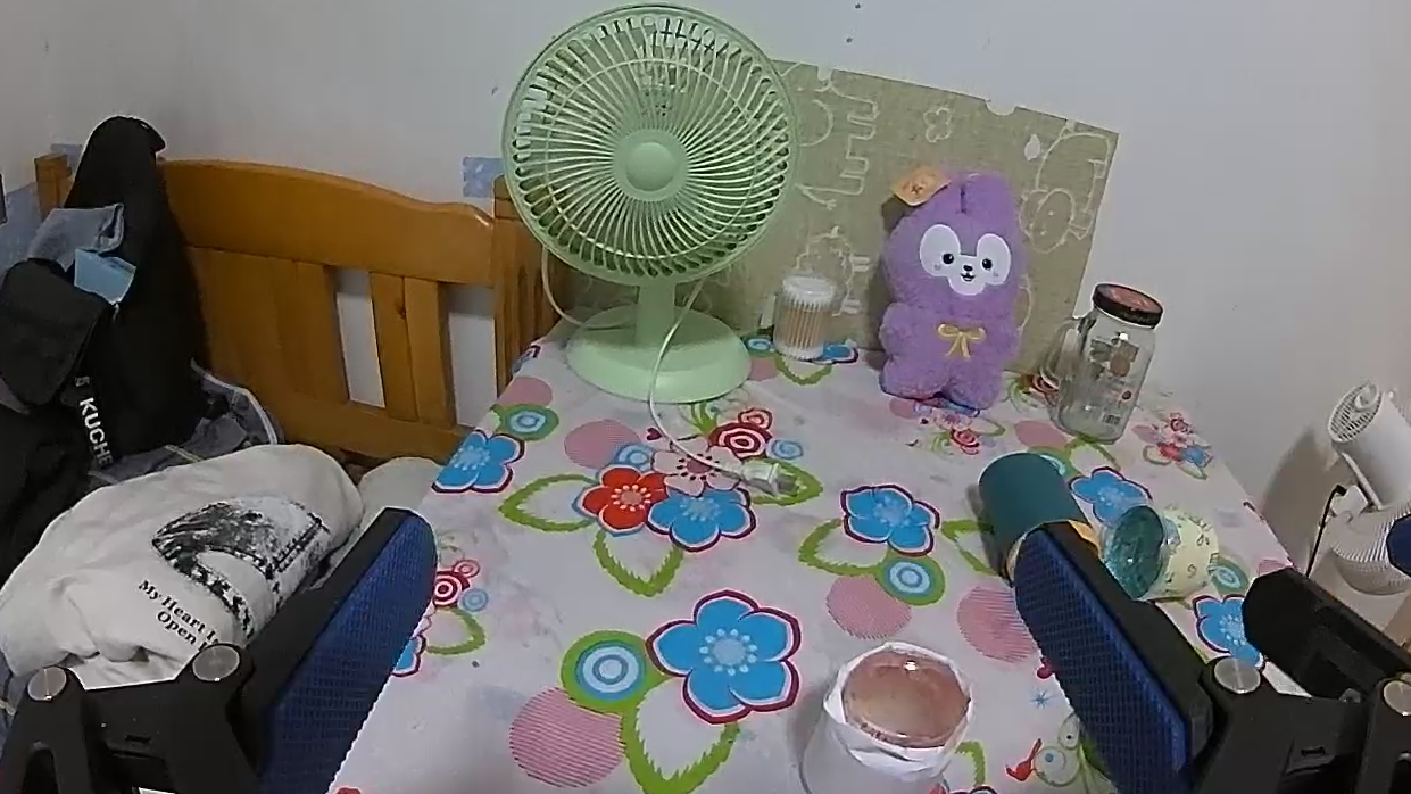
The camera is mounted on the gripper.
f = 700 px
Suppose we store range-from-camera for the green fan at (647,129) and the cotton-swab jar at (805,298). Which gets the minimum of the two ranges, the green fan at (647,129) or the cotton-swab jar at (805,298)?
Answer: The green fan.
Sweeping the green fan at (647,129) farther from the purple plush toy at (956,247): fingers go on which side of the green fan at (647,129), right or left, in the camera view?
Answer: Right.
Would the cotton-swab jar at (805,298) need a longer hook than the green fan at (647,129) to pull it in to the camera?
Answer: Yes.
Tap the green fan at (647,129) on its left side, camera view. Does the green fan at (647,129) end up farther or closer, relative to the purple plush toy at (956,247)?
Answer: Closer.
